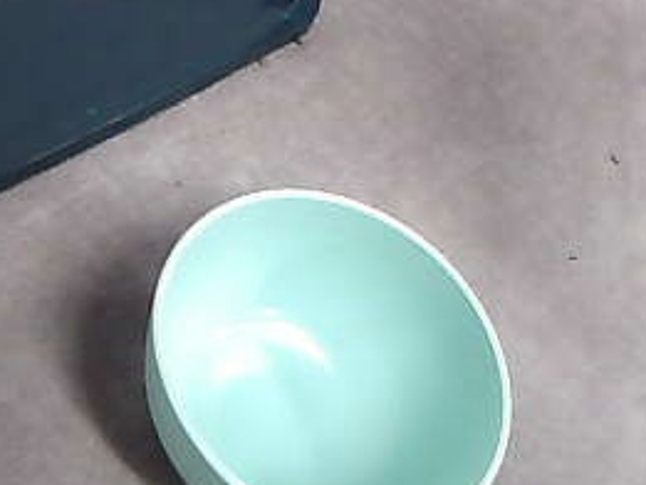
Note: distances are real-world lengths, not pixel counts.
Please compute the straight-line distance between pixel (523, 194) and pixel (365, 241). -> About 14.2 centimetres.
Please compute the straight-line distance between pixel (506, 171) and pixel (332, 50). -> About 9.3 centimetres.
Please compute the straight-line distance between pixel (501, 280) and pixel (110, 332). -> About 17.3 centimetres.
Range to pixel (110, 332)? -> It's 37.6 centimetres away.
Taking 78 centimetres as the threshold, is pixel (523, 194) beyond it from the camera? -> no
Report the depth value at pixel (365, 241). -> Looks like 38.3 centimetres.
